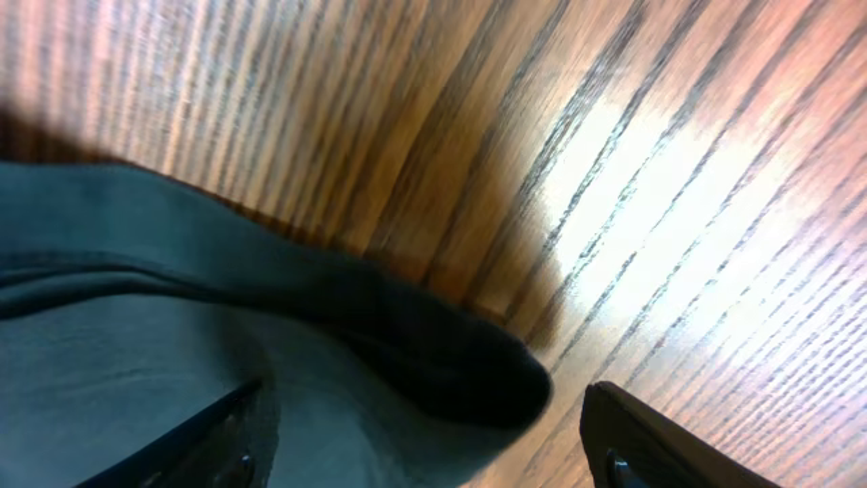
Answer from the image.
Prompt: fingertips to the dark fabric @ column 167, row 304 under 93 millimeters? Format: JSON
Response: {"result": true}

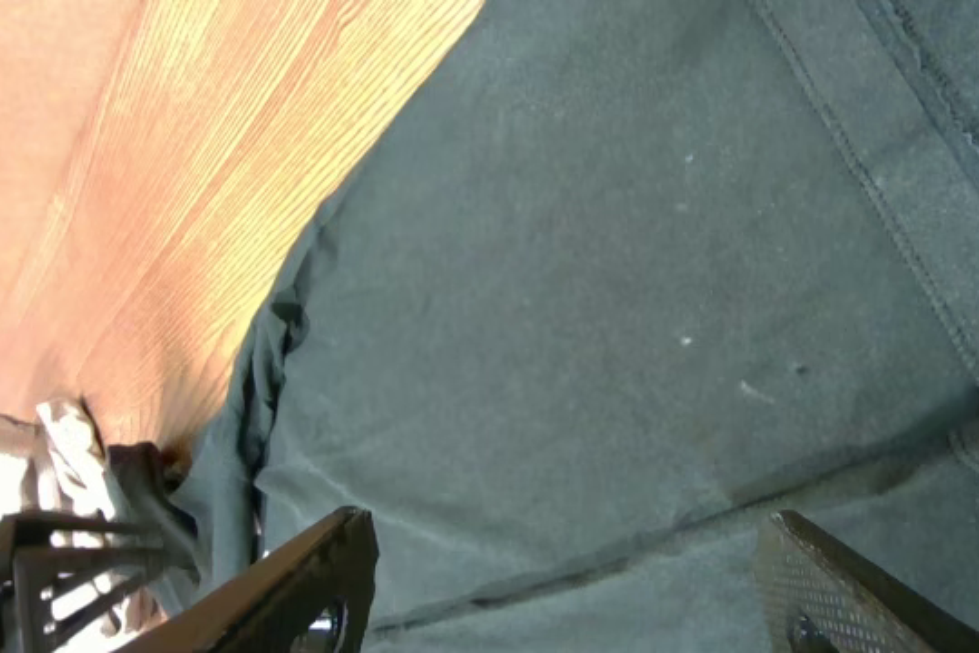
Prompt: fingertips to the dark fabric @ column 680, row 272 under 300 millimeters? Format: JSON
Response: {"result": true}

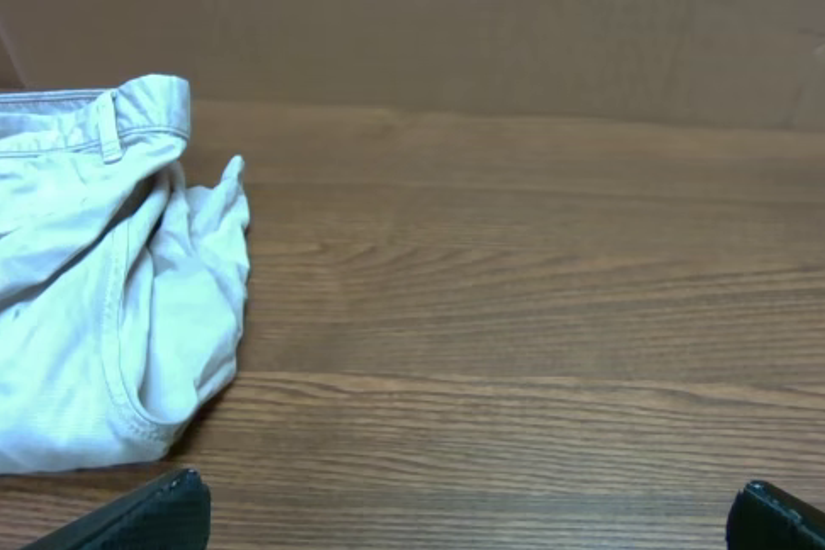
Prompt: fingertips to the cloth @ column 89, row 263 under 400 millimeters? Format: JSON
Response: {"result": true}

